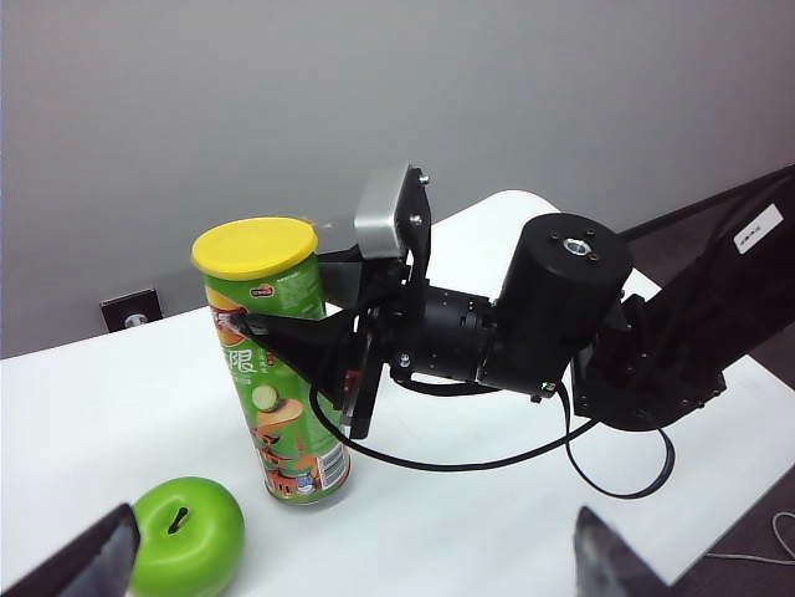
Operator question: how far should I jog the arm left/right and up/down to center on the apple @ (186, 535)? The offset is 130 mm to the left and 221 mm down.
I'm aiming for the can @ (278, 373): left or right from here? I'm going with left.
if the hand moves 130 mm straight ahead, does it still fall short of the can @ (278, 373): Yep
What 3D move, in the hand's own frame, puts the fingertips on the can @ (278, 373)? The fingertips will meet the can @ (278, 373) after a gripper-frame move of 71 mm to the left, 125 mm down and 212 mm forward.
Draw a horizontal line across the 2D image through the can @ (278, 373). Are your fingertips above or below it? In the 2D image, the fingertips are below the can @ (278, 373).
